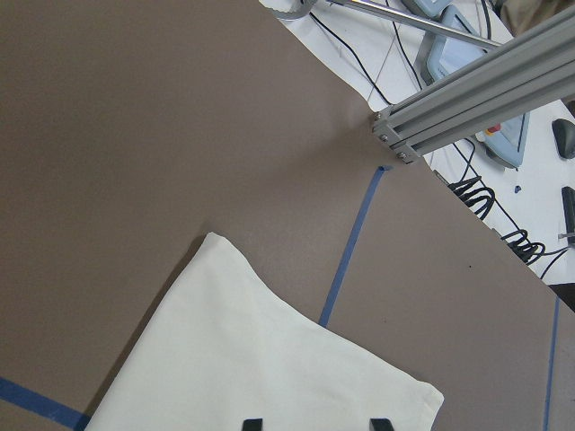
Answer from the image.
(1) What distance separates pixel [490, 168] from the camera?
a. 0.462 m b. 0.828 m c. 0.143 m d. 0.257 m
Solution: b. 0.828 m
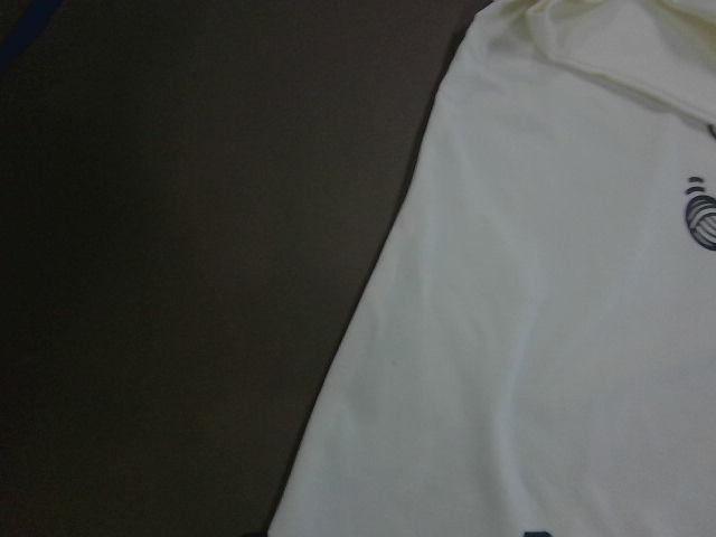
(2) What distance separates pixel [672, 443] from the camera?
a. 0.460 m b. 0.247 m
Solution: b. 0.247 m
